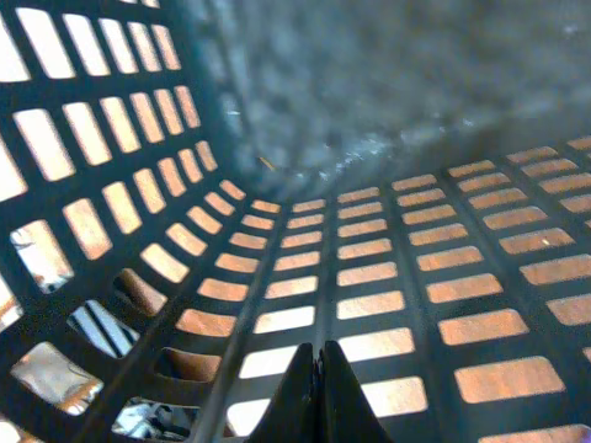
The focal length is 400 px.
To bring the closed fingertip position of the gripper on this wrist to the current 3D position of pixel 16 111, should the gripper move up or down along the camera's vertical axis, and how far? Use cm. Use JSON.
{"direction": "up", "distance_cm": 7.1}

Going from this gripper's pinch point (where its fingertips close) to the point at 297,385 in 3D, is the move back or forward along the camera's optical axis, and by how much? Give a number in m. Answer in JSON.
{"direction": "back", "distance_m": 0.021}

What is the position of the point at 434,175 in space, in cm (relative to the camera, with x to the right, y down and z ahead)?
(8.9, -3.0, 25.1)

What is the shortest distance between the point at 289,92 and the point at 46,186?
6.41 inches

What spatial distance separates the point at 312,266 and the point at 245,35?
0.158m

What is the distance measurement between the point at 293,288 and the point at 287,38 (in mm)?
162

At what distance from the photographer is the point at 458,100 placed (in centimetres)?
25.1

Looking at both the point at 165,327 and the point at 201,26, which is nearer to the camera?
the point at 165,327

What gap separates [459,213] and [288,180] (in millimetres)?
125

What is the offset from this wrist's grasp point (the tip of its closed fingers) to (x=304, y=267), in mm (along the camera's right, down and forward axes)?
(-1, -12, 99)

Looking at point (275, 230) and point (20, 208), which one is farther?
point (275, 230)

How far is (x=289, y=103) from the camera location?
26.6 cm

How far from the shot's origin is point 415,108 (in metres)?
0.257

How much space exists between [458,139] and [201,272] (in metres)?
0.184

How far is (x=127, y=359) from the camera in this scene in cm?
14.6

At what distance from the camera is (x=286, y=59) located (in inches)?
10.12

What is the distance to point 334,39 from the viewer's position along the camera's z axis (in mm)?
249

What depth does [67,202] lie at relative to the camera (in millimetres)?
151

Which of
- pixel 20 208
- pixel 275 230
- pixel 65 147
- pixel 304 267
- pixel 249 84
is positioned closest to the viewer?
pixel 20 208

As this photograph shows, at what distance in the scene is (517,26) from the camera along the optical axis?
23.2 centimetres

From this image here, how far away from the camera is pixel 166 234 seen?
7.93 inches

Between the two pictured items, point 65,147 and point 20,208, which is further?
point 65,147

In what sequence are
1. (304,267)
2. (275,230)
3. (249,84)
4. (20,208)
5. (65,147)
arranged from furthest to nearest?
1. (249,84)
2. (275,230)
3. (304,267)
4. (65,147)
5. (20,208)

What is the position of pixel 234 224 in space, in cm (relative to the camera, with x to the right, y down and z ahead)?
(-3.6, 0.2, 24.3)

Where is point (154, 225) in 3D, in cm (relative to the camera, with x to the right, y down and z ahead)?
(-6.7, 0.2, 19.7)

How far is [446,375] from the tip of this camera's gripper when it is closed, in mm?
46

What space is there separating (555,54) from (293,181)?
0.184 meters
